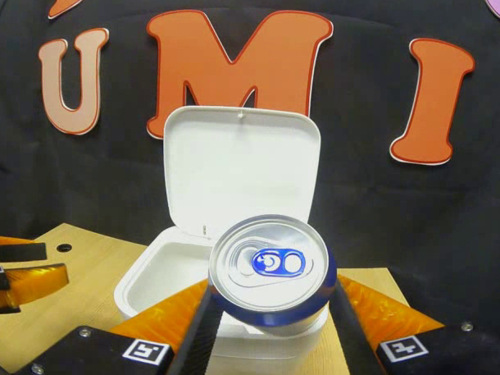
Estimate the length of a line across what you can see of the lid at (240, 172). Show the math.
Actual size ~ 18.8 cm
Edges: (165, 172), (316, 172)
Size in pixels = 316 - 165 = 151 px
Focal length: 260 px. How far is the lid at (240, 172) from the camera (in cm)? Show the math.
Distance from the camera = focal length * actual size / size in pixels = 260 * 18.8 / 151 = 32.4 cm
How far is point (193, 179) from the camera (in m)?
0.315
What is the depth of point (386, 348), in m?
0.061
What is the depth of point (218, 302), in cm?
11.4
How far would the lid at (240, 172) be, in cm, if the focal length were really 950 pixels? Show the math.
Distance from the camera = focal length * actual size / size in pixels = 950 * 18.8 / 151 = 118.3 cm
